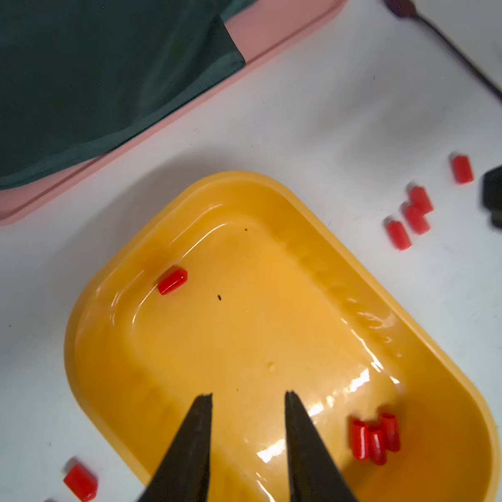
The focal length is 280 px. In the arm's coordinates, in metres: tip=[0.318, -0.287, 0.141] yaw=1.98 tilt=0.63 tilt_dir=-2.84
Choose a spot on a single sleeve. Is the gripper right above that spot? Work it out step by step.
Single sleeve: pixel (172, 280)
Going straight down, the gripper lands at: (236, 342)
Gap right in the picture ≈ -0.049 m
Gap up in the picture ≈ 0.044 m
Picture right, in the arm's axes = (cos(yaw), sin(yaw)) = (cos(1.98), sin(1.98)) = (-0.398, 0.917)
Picture up, in the arm's axes = (-sin(yaw), cos(yaw)) = (-0.917, -0.398)
Move = gap right · picture right + gap up · picture up = -0.049 · (-0.398, 0.917) + 0.044 · (-0.917, -0.398) = (-0.021, -0.062) m
New position = tip + move = (0.318, -0.287) + (-0.021, -0.062) = (0.297, -0.349) m
Length of the move = √((-0.021)² + (-0.062)²) = 0.065 m
Lined up (within 0.02 m)? 0.065 ≥ 0.02, so no
